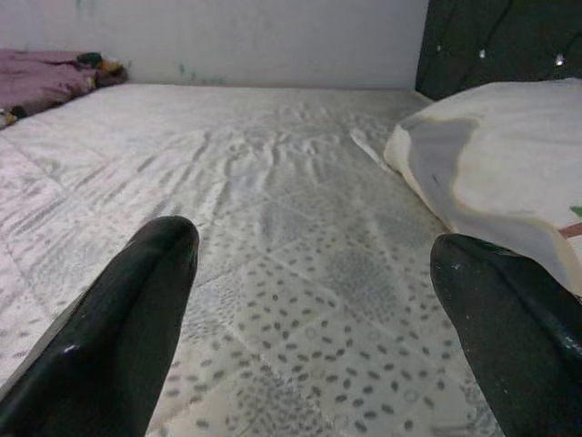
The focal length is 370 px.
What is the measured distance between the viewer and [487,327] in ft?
0.253

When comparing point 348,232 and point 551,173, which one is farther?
point 348,232

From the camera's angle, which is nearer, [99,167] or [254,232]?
[254,232]

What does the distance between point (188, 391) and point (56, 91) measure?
1051 millimetres

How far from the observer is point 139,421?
70mm

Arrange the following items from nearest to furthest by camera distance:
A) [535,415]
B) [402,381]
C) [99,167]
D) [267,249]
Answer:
1. [535,415]
2. [402,381]
3. [267,249]
4. [99,167]

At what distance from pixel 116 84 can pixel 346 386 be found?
52.64 inches

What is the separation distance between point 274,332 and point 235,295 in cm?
5.8

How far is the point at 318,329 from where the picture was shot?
309 millimetres

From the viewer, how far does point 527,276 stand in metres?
0.071

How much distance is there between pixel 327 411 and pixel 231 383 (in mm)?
68

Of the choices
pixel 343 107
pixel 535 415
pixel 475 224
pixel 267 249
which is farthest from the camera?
pixel 343 107

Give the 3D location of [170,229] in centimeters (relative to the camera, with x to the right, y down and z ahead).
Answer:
(-2.9, 0.3, 8.9)

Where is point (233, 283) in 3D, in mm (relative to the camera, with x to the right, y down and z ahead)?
(-58, 62, 355)

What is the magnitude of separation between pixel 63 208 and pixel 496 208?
1.642ft

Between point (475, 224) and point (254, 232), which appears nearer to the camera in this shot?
point (475, 224)

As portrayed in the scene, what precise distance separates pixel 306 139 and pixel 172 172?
0.997 feet

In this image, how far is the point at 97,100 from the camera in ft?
3.460

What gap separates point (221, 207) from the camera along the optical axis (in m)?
0.498

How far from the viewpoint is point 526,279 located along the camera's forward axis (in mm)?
70

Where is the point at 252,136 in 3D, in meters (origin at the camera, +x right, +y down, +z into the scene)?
(-0.088, -0.175, 0.791)

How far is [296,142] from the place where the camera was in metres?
0.765

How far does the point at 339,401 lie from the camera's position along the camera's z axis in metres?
0.252
